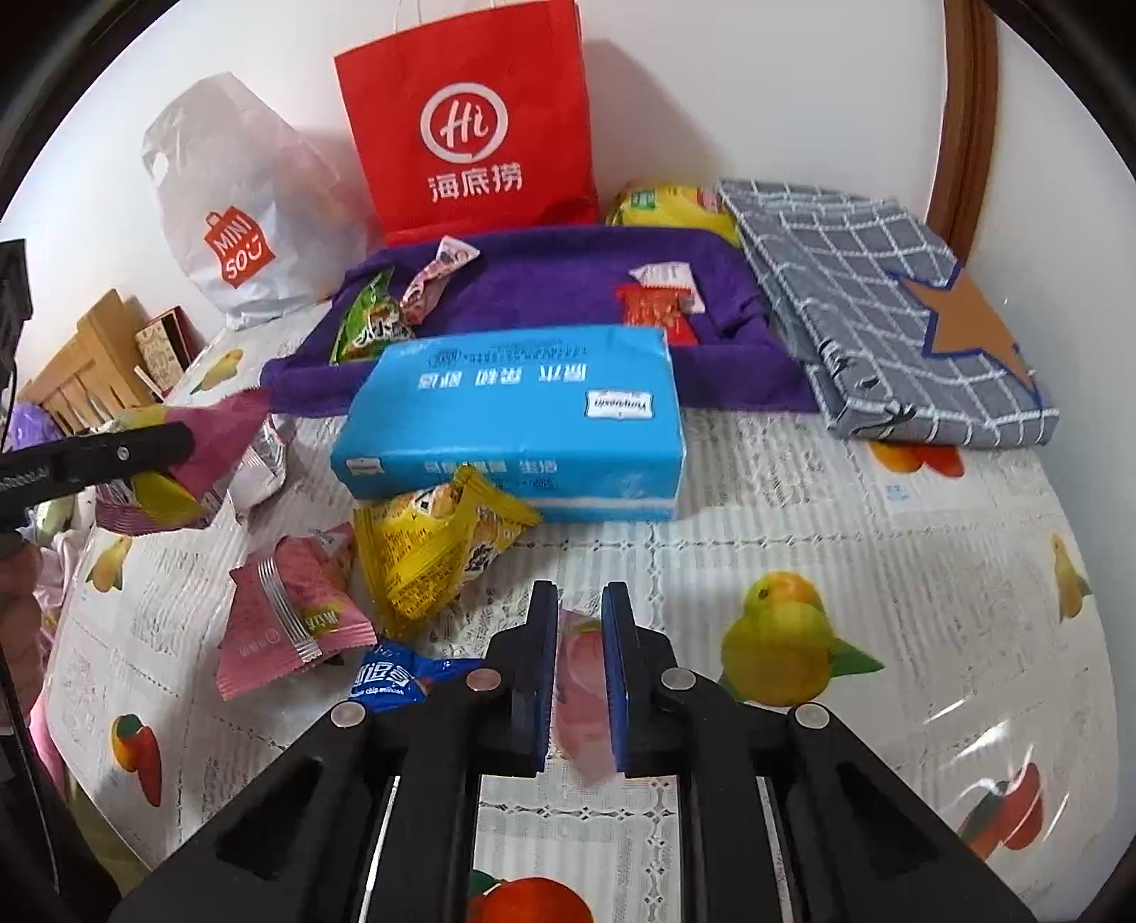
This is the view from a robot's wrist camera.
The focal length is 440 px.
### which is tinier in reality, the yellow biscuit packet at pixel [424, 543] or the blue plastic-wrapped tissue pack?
the yellow biscuit packet

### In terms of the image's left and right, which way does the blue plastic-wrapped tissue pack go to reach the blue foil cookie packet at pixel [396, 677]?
left

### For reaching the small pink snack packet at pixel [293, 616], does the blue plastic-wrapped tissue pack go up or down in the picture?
down

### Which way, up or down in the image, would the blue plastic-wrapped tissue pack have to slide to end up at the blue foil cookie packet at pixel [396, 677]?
down

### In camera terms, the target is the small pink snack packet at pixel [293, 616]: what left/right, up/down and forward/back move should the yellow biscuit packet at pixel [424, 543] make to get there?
2.2 inches left / 1.2 inches down / 0.6 inches back

